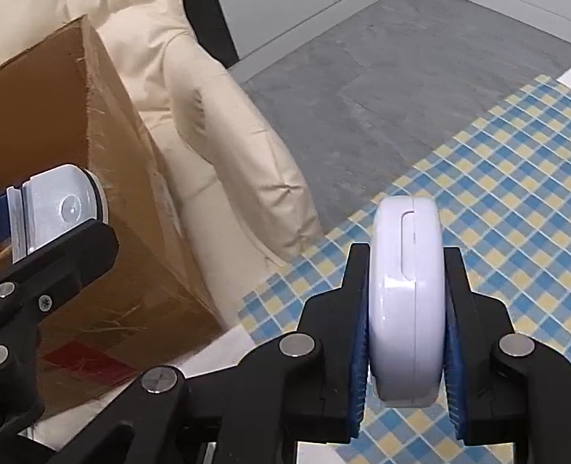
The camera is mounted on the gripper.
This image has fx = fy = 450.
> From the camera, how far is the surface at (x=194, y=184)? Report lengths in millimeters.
Its depth is about 550 mm.
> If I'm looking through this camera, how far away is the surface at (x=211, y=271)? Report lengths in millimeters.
Maybe 475 mm.
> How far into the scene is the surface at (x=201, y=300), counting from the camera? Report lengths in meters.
The depth is 0.397 m.
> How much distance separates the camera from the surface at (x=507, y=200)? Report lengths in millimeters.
Roughly 363 mm.
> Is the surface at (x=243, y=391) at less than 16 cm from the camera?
yes
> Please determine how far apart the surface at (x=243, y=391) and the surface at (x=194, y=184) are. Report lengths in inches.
About 19.5 in, straight-line.
